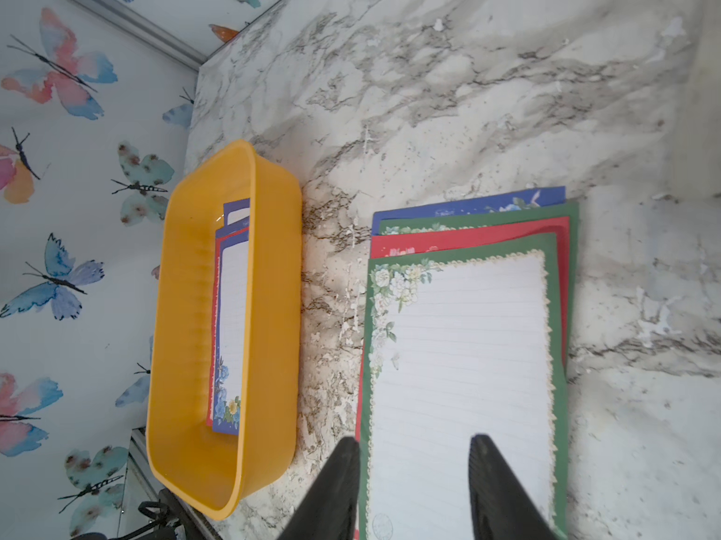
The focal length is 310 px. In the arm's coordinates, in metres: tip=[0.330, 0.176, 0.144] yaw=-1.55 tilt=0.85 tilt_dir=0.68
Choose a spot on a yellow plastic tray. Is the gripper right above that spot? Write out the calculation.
Yellow plastic tray: at (212, 467)
Going straight down, the gripper lands at: (527, 392)
Offset right in the picture ≈ -0.361 m
Offset up in the picture ≈ -0.112 m
Picture right, in the arm's axes = (cos(yaw), sin(yaw)) = (cos(-1.55), sin(-1.55)) = (0.021, -1.000)
Picture up, in the arm's axes = (-sin(yaw), cos(yaw)) = (1.000, 0.021)
Move = offset right * picture right + offset up * picture up = -0.361 * (0.021, -1.000) + (-0.112) * (1.000, 0.021) = (-0.120, 0.359) m
Target = tip + move = (0.330, 0.176) + (-0.120, 0.359) = (0.210, 0.535) m
Distance to move = sqrt((-0.120)^2 + 0.359^2) = 0.379 m
Lined up (within 0.02 m)? 0.379 >= 0.02, so no
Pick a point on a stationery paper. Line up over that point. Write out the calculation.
Stationery paper: at (464, 325)
Going straight down, the gripper lands at: (527, 392)
Offset right in the picture ≈ -0.044 m
Offset up in the picture ≈ 0.041 m
Picture right, in the arm's axes = (cos(yaw), sin(yaw)) = (cos(-1.55), sin(-1.55)) = (0.021, -1.000)
Picture up, in the arm's axes = (-sin(yaw), cos(yaw)) = (1.000, 0.021)
Move = offset right * picture right + offset up * picture up = -0.044 * (0.021, -1.000) + 0.041 * (1.000, 0.021) = (0.040, 0.045) m
Target = tip + move = (0.330, 0.176) + (0.040, 0.045) = (0.370, 0.221) m
Distance to move = sqrt(0.040^2 + 0.045^2) = 0.060 m
Lined up before moving (within 0.02 m)? 0.060 >= 0.02, so no
